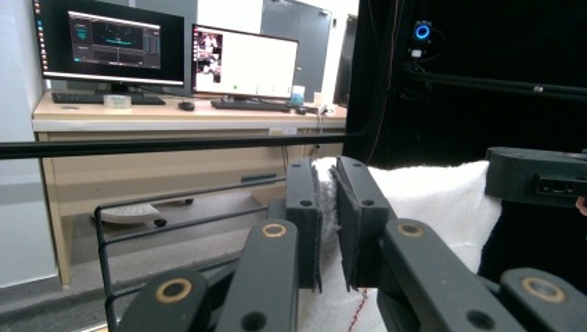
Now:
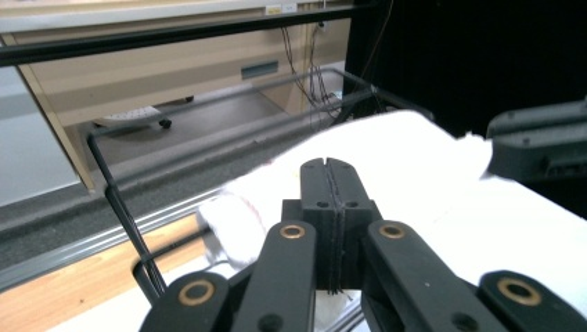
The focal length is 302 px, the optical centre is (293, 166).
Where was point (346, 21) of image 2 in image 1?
[339, 145]
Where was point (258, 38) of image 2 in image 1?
[259, 153]
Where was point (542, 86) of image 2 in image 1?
[516, 213]
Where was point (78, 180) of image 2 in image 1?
[55, 273]
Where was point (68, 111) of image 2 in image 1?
[71, 202]
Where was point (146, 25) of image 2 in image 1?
[163, 135]
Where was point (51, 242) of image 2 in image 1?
out of view
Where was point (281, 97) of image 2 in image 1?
hidden
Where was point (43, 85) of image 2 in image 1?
[57, 176]
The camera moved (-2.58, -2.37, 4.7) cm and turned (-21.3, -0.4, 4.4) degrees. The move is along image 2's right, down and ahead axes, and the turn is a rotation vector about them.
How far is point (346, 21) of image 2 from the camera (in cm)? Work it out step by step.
Same point in image 1: (339, 145)
Lens distortion: small
With the camera's turn undone = (339, 145) rotated by (21.3, 0.4, -4.4) degrees = (340, 19)
Parallax in x = 340 - 346 = -6 px, too small to triangulate
Depth ≈ 159.7 cm
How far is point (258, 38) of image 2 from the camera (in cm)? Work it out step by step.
Same point in image 1: (259, 153)
Lens distortion: small
With the camera's turn undone = (259, 153) rotated by (21.3, 0.4, -4.4) degrees = (253, 36)
Parallax in x = 253 - 258 = -5 px, too small to triangulate
Depth ≈ 140.3 cm
